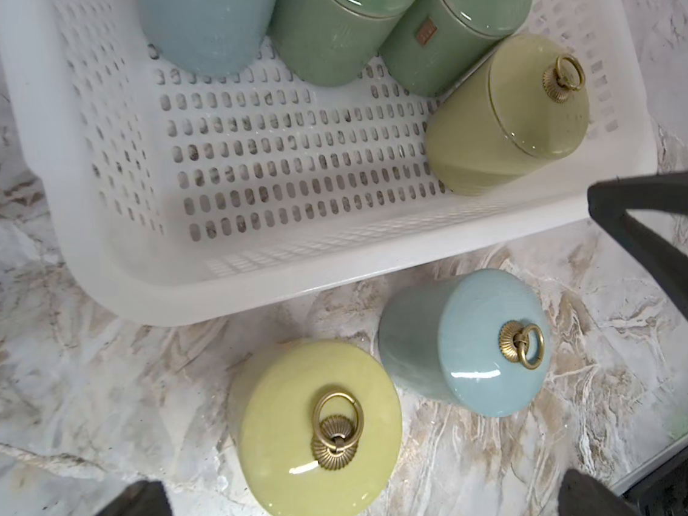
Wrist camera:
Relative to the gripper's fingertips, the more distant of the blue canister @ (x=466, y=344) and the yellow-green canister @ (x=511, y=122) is the yellow-green canister.
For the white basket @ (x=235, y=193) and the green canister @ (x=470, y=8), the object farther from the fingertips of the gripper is the green canister.
